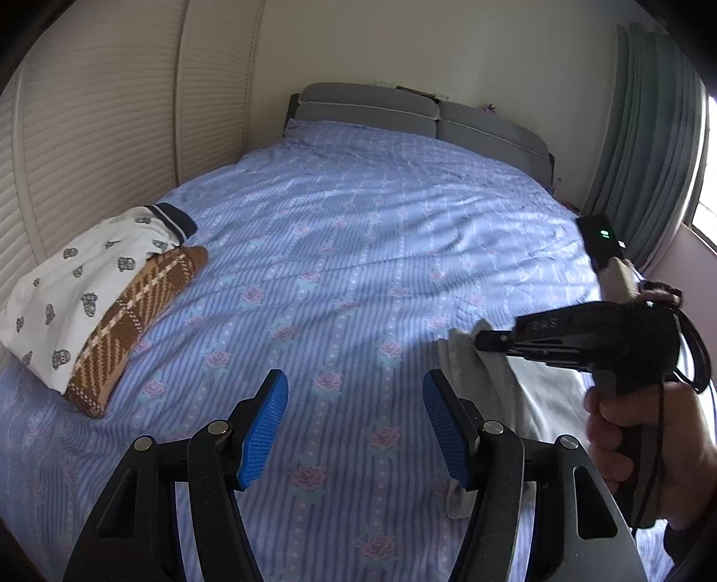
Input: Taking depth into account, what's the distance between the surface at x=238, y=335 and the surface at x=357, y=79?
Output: 204.9 cm.
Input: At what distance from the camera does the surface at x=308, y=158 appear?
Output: 86.8 cm.
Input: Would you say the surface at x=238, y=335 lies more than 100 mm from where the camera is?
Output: Yep.
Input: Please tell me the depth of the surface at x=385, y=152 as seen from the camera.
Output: 107.6 cm.
